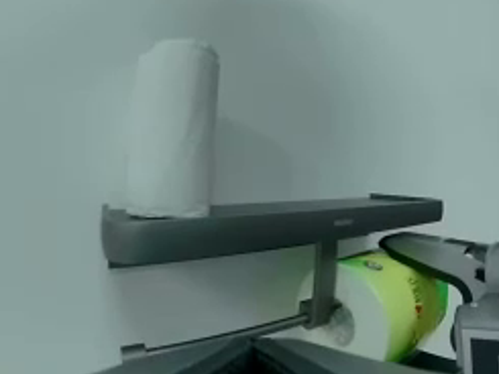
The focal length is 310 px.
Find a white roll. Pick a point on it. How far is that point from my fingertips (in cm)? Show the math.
Where the fingertips would meet: at (272, 337), depth ≈ 11.0 cm
White roll: at (174, 110), depth ≈ 17.0 cm
Ahead = object depth - fingertip depth = 17.0 - 11.0 = 6.0 cm
Right of the fingertips ≈ -5.2 cm
Down from the fingertips ≈ -10.3 cm
Total distance = sqrt(ahead^2 + right^2 + down^2) = sqrt(6.0^2 + (-5.2)^2 + (-10.3)^2) = 13.0 cm
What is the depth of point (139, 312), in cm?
23.2
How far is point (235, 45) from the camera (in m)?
0.255
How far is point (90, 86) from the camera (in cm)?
20.6
